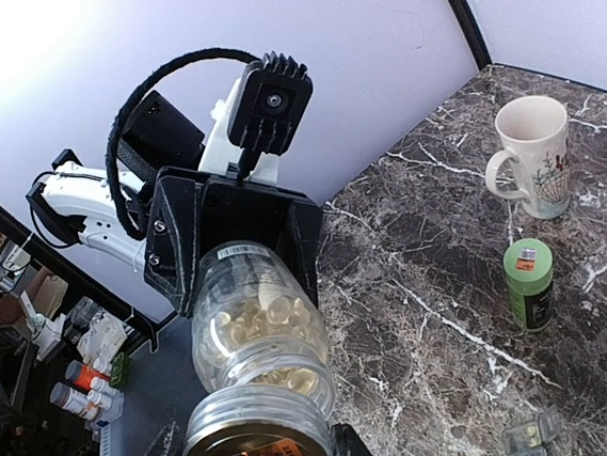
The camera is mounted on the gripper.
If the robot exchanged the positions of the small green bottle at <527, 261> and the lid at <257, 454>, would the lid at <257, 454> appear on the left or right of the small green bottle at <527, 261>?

right

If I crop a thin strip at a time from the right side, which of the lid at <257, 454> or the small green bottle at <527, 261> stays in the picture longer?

the lid

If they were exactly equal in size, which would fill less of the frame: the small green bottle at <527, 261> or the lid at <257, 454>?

the small green bottle

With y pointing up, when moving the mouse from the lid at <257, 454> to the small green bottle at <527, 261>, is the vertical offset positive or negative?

positive

